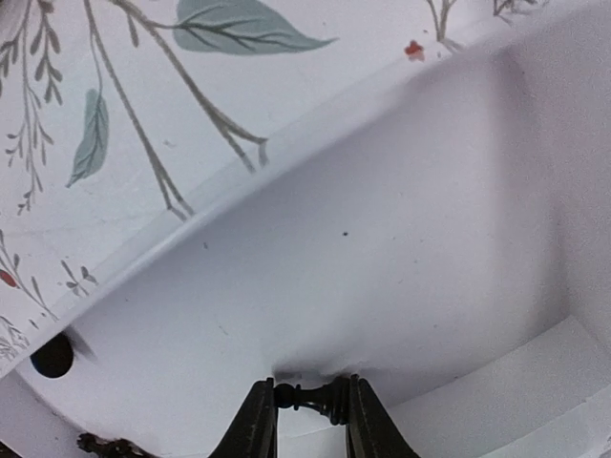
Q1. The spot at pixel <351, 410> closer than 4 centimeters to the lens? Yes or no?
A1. No.

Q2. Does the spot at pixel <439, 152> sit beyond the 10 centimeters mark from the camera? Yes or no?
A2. No.

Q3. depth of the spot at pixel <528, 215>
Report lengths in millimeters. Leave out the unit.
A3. 70

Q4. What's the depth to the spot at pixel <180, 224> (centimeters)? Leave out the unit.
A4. 7.4

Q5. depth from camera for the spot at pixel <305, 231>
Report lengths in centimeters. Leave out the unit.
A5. 7.4

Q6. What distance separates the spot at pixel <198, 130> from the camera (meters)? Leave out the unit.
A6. 0.065

